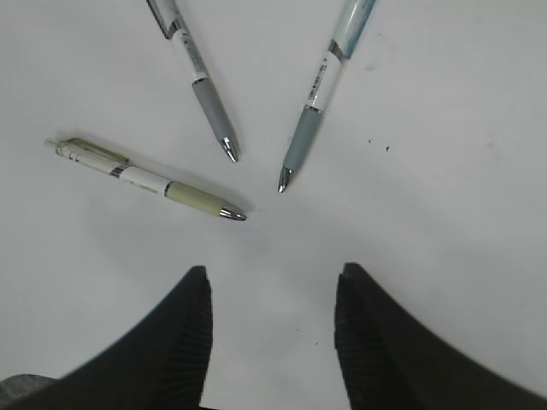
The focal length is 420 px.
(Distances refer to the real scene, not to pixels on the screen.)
Point column 292, row 26 and point column 257, row 57: distance?
29 mm.
What's the camera depth reading for point column 19, row 114?
302 mm.
At what distance from the camera does point column 257, row 57 appear?
265 mm.
